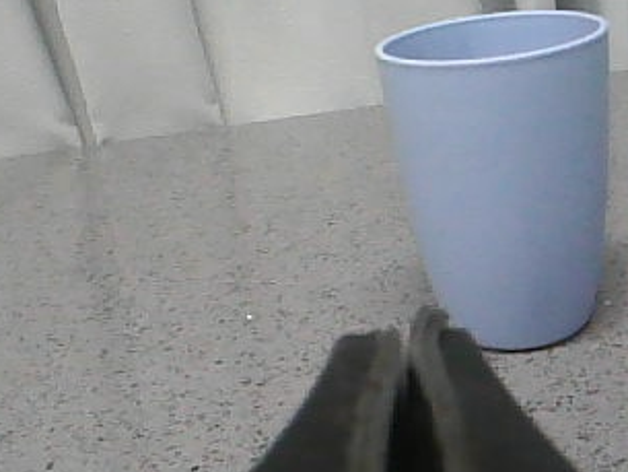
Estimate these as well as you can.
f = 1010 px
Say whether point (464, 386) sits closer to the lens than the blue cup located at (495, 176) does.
yes
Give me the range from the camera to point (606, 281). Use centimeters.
38.3 cm
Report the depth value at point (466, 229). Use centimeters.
32.4 cm
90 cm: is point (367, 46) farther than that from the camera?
no
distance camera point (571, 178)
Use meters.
0.314 m
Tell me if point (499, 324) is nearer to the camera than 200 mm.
no
